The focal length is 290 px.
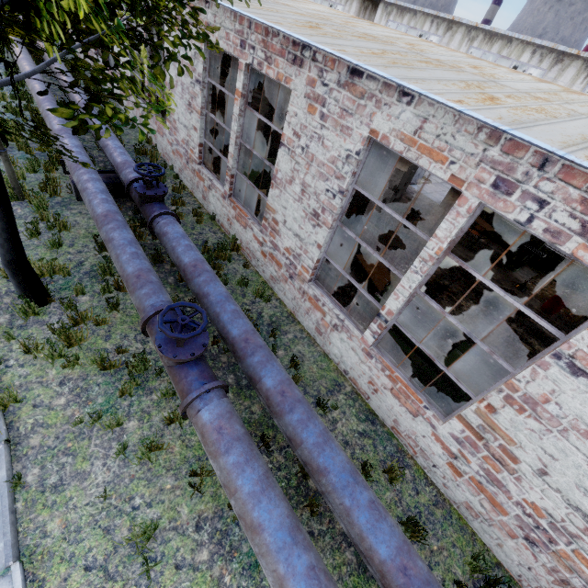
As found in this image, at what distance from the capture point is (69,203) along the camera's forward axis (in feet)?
26.5

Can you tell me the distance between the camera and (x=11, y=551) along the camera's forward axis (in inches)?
132

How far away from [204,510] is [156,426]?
4.78ft

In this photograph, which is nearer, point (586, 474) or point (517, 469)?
point (586, 474)

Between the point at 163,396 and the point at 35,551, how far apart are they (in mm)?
2197

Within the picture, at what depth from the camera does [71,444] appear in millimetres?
4324

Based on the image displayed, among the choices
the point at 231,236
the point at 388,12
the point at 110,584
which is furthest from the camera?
the point at 388,12

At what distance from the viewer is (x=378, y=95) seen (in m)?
4.25

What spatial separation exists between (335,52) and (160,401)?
6.26 meters

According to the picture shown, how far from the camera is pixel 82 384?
16.2ft

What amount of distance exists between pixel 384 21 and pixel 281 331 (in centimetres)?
3091

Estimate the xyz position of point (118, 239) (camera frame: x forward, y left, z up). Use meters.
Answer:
(5.77, 3.43, 1.07)

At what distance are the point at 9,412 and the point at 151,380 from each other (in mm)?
1914

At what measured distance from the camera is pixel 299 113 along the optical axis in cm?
548

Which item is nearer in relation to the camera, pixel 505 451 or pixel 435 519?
pixel 505 451

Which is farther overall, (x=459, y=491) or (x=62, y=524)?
(x=459, y=491)

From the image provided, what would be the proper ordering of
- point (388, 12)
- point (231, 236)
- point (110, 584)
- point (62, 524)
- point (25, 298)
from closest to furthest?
point (110, 584), point (62, 524), point (25, 298), point (231, 236), point (388, 12)

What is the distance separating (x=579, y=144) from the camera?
3.21 meters

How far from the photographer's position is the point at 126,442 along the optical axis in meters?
4.37

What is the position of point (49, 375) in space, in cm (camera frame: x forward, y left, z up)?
(489, 408, -135)

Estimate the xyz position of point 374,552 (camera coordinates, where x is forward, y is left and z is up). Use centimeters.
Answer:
(341, -93, -300)

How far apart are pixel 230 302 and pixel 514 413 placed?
4615 millimetres

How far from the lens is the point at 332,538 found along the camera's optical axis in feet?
14.3
